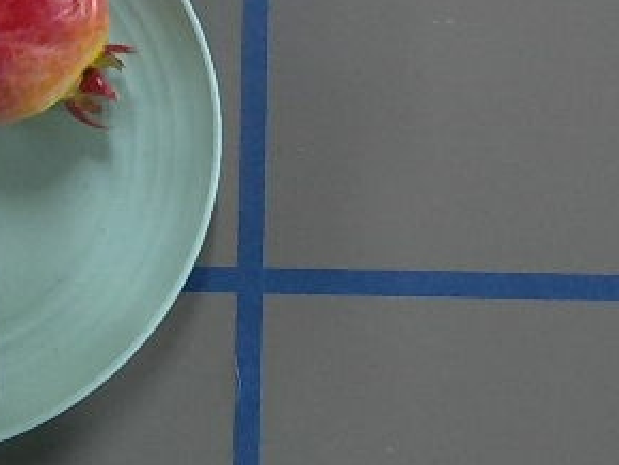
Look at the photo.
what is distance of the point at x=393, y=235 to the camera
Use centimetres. 39.6 cm.
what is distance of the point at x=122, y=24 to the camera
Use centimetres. 36.7 cm.
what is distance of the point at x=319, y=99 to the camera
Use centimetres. 39.4 cm.
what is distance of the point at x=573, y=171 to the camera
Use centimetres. 41.0 cm.
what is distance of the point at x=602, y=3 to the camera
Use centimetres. 41.7 cm.
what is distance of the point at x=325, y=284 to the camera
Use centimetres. 39.0 cm.
